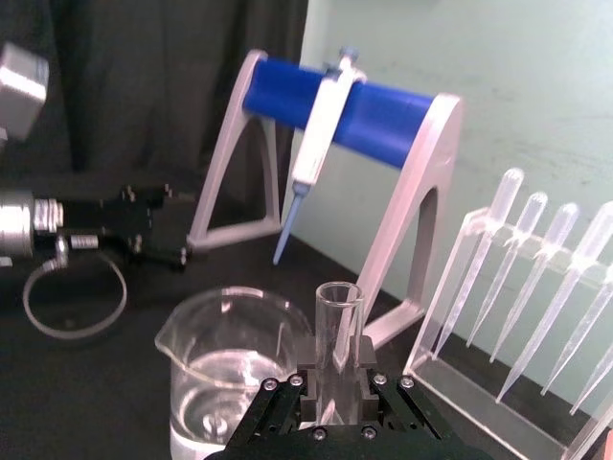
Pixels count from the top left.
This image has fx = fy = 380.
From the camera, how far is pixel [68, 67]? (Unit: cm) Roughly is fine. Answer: 65 centimeters, roughly.
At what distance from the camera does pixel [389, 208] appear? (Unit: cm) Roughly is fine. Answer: Estimated at 35 centimeters.
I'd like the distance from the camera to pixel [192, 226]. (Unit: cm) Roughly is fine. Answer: It's about 56 centimeters away.
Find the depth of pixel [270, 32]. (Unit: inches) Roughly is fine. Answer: Depth: 32 inches.
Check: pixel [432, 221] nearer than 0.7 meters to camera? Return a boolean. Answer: True
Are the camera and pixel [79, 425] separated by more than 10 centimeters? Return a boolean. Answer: True
